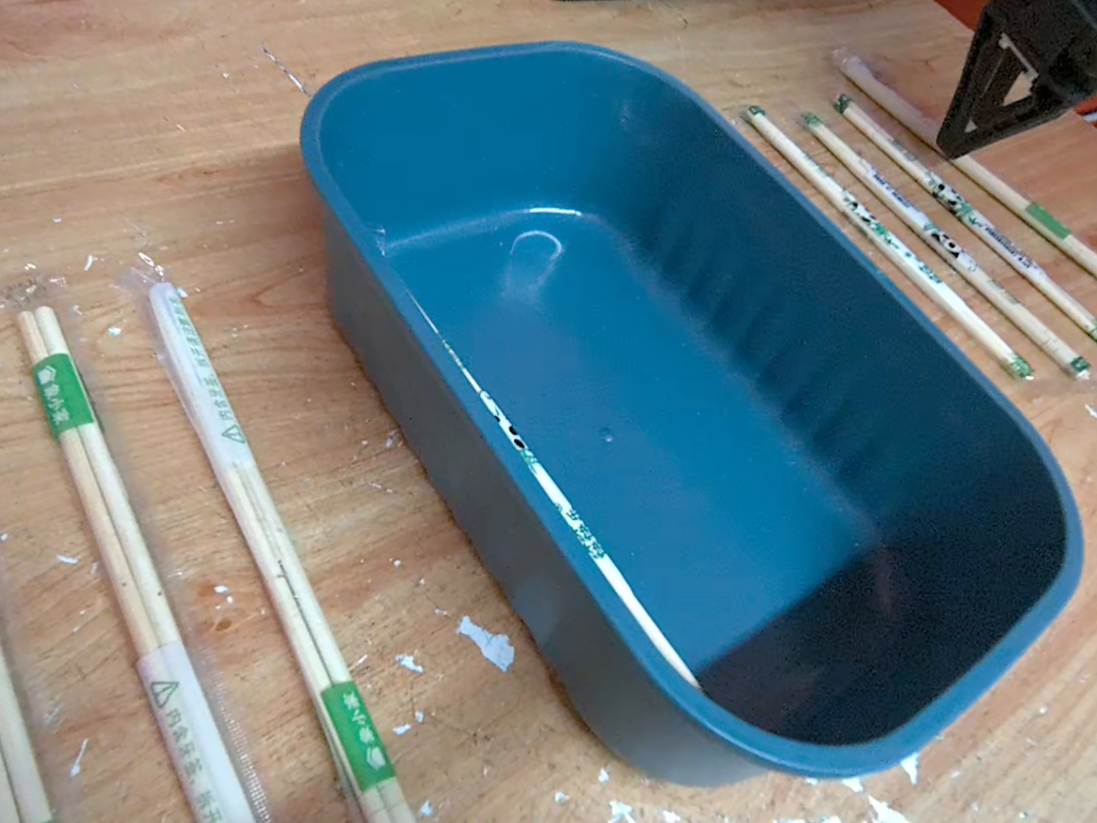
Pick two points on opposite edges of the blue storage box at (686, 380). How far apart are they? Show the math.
True size ~ 25.2 cm
Edges: (476, 50), (919, 748)
Apparent size = sqrt((919 - 476)**2 + (748 - 50)**2) = 827 px
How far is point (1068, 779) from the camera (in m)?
0.239
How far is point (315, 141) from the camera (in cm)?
21.3
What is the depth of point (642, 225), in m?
0.307
